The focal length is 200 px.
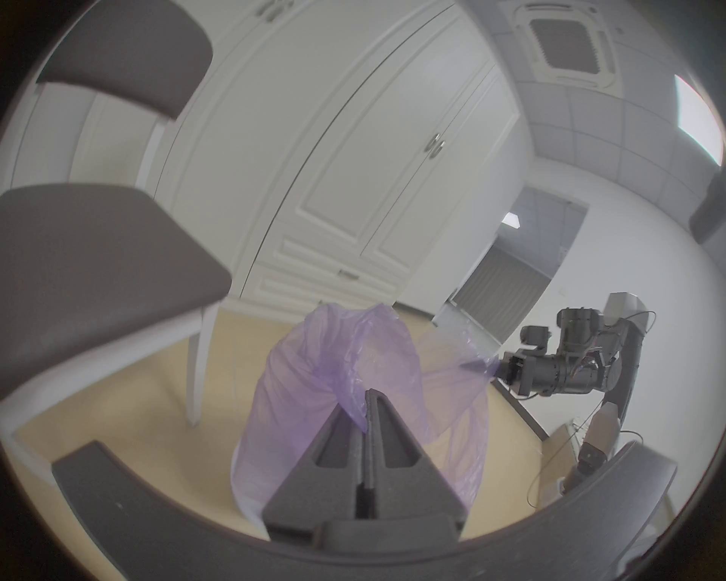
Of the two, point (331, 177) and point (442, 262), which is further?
point (442, 262)

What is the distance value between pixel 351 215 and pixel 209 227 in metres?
0.515

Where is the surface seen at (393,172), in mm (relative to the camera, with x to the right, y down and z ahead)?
(125, -477, 709)

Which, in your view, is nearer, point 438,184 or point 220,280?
point 220,280

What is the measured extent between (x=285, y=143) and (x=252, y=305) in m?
0.636

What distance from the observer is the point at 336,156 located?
58.5 cm

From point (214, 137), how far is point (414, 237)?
91.3 centimetres

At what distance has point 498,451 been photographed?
35.37 inches

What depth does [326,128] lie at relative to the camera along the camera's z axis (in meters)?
0.514

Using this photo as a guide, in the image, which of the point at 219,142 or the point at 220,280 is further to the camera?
the point at 219,142

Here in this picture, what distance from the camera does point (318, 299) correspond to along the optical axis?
90.8cm

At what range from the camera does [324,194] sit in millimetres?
648

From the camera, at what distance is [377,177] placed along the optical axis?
0.695 meters

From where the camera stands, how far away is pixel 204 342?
24.3cm

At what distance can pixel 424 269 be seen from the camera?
2012 mm

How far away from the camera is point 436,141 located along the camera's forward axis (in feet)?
2.263

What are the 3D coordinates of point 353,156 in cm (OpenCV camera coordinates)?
(-3.2, -47.9, 60.8)

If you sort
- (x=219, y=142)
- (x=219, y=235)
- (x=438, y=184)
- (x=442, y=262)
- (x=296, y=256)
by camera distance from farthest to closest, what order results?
(x=442, y=262)
(x=438, y=184)
(x=296, y=256)
(x=219, y=235)
(x=219, y=142)

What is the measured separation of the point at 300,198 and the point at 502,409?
7.512ft

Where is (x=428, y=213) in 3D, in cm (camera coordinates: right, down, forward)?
(32.8, -38.7, 91.0)

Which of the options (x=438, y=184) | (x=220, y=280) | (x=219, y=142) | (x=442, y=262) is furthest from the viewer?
(x=442, y=262)

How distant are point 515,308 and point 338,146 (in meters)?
5.820

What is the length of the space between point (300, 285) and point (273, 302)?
13.8cm
